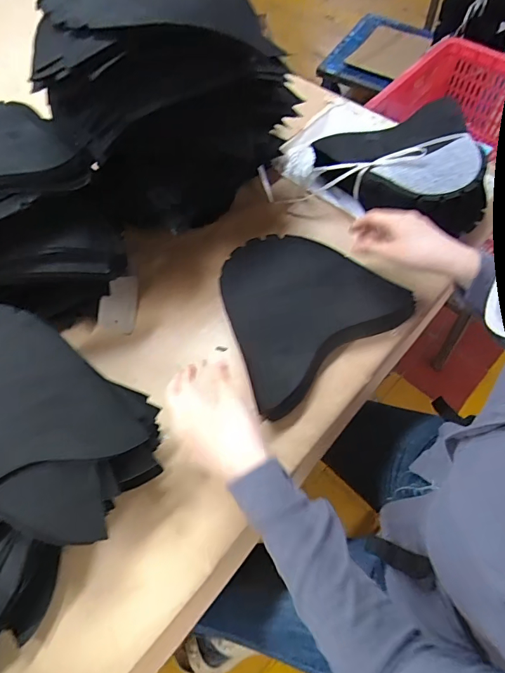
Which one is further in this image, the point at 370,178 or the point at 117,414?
the point at 370,178

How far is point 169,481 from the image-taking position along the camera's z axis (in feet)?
1.689

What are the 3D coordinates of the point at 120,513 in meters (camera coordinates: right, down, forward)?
(-0.159, 0.213, 0.504)

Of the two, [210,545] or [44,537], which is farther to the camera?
[210,545]

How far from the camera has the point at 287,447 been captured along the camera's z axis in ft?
1.727

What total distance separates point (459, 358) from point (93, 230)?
121.6 cm

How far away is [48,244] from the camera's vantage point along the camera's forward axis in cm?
50.9

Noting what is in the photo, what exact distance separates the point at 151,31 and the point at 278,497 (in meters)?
0.468

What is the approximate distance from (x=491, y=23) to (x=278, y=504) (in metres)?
1.757

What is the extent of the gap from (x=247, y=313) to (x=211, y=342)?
6.6 cm

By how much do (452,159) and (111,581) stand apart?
2.345 ft

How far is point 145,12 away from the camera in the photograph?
1.372ft

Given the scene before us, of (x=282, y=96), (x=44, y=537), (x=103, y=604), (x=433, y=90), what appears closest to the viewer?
(x=44, y=537)

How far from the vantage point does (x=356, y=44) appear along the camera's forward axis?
5.992 ft

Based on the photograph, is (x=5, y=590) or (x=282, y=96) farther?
(x=282, y=96)

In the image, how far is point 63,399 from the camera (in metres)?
0.451

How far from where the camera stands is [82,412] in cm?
45.0

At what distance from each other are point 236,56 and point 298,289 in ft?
0.961

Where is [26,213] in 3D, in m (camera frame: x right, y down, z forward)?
(-0.261, -0.142, 0.484)

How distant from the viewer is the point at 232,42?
1.523 ft

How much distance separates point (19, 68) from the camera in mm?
1164

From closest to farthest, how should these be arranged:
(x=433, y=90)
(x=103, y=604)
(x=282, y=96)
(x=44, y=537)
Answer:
(x=44, y=537), (x=103, y=604), (x=282, y=96), (x=433, y=90)

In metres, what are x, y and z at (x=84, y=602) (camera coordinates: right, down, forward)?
(-0.188, 0.298, 0.468)
